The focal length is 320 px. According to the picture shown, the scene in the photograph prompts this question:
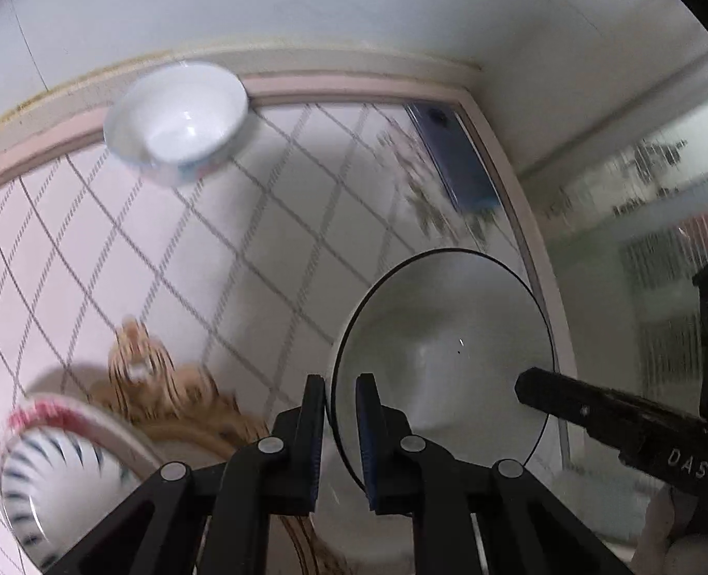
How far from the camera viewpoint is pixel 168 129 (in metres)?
0.235

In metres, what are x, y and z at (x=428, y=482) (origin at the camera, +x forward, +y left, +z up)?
(0.061, -0.018, -0.044)

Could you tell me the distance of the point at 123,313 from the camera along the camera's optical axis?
8.08 inches

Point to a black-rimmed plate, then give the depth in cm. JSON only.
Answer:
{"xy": [443, 357], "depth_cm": 16.3}

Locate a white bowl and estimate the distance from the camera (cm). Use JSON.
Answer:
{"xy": [177, 121], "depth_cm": 23.3}

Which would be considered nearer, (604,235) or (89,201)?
(89,201)

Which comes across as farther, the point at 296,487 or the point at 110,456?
the point at 110,456

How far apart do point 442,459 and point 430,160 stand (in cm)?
33.6

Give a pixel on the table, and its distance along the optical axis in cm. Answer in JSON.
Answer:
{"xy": [211, 238], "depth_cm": 24.2}

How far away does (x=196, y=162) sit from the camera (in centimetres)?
18.5

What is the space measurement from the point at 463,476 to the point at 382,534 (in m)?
0.247

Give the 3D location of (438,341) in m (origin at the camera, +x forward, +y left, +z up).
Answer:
(0.163, -0.045, -0.028)

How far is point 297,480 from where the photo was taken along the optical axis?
6.5 cm

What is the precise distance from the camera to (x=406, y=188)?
12.51 inches

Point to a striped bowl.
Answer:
[56,477]

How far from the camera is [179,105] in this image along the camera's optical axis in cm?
21.8

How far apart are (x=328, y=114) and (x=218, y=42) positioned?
0.484 ft

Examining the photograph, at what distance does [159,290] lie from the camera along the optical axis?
22.0cm

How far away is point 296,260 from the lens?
0.263m

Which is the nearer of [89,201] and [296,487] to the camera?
[296,487]

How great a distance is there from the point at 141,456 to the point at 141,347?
8.8 cm
